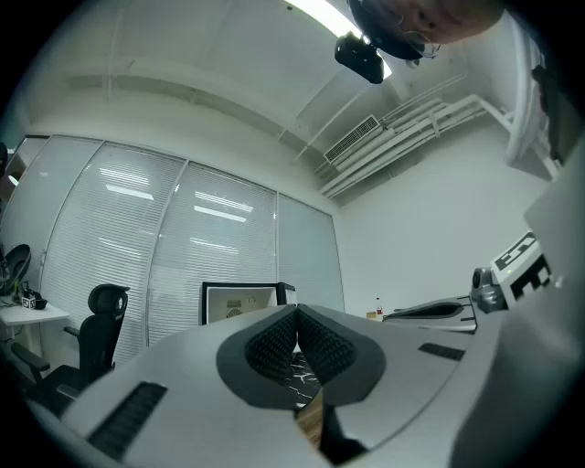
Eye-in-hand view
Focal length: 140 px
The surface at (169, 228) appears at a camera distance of 91.5 centimeters.
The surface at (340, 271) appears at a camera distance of 208.4 centimeters.
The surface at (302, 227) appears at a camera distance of 186.4 centimeters.
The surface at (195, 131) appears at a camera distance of 126.5 centimeters.
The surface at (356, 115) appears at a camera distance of 164.9 centimeters.
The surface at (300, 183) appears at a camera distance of 214.1 centimeters.
